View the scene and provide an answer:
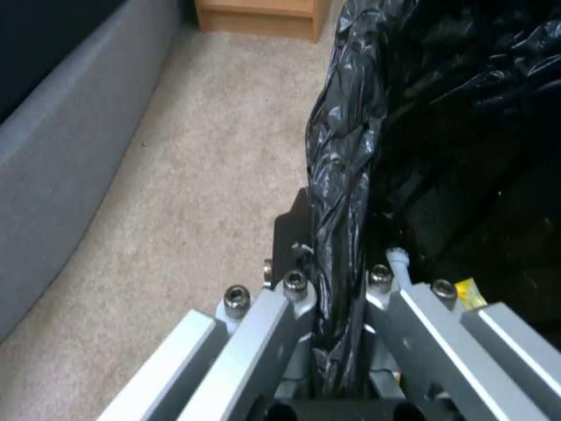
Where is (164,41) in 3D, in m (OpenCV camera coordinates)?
(-0.328, -0.358, 0.797)

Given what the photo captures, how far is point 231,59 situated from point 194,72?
4.23 inches

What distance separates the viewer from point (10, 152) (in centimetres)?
37.6

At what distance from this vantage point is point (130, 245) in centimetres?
50.4

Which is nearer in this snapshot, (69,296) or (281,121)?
(69,296)

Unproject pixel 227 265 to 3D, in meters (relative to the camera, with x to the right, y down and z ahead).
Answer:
(-0.088, 0.070, 0.475)

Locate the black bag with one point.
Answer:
(345, 193)

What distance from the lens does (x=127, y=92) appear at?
1.995ft

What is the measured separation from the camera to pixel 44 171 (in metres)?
0.420

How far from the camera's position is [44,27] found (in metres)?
0.433

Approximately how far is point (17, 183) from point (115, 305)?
0.185 m

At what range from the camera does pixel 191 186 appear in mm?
569

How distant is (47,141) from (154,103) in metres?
0.332

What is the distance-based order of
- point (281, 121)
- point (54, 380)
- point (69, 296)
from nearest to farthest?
point (54, 380), point (69, 296), point (281, 121)

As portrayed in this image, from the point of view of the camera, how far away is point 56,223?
45.3cm

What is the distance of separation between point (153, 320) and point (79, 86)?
1.056 feet

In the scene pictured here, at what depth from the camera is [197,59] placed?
82.5 cm

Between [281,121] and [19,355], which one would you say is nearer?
[19,355]
